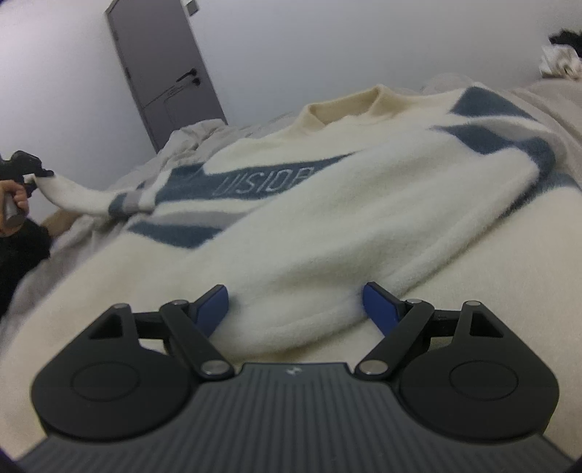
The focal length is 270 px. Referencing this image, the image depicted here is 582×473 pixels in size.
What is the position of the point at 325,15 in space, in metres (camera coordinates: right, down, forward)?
(0.131, -0.915, 0.862)

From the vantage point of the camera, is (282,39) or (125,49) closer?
(282,39)

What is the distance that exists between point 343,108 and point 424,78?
2.190 feet

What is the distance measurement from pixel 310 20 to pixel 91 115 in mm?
1659

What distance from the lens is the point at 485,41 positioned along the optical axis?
62.7 centimetres

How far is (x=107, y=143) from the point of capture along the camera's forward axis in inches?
62.01

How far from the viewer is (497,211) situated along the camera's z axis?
0.131m

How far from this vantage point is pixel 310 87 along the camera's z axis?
109.4 centimetres

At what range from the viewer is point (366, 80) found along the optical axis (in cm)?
96.6

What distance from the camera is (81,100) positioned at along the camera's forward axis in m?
1.352

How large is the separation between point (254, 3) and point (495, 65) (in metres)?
1.095

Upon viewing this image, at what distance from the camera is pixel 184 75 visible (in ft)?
4.553

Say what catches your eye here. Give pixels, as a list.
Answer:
- sweater (327, 171)

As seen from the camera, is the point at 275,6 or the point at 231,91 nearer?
the point at 275,6

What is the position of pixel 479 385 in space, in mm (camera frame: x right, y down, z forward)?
(42, 35, 44)

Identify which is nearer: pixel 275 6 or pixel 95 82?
pixel 275 6

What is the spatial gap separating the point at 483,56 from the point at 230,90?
1.242 m

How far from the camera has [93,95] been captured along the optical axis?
1.418 metres
